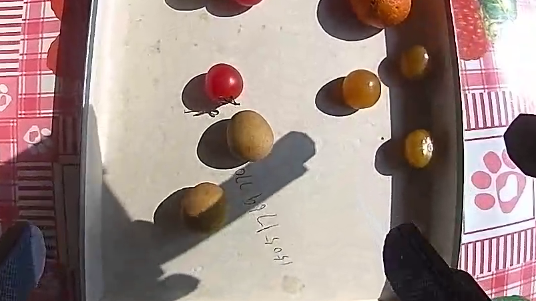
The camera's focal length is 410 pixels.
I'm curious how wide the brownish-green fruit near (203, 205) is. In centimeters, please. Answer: around 2.5 centimeters
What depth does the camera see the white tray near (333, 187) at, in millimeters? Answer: around 234 millimeters
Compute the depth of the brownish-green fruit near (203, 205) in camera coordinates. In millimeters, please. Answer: around 214 millimeters
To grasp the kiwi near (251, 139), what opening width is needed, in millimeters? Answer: around 26 millimeters
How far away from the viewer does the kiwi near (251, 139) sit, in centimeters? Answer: around 21.9 centimeters
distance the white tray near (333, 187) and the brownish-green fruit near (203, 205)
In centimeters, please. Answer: around 7.9 centimeters
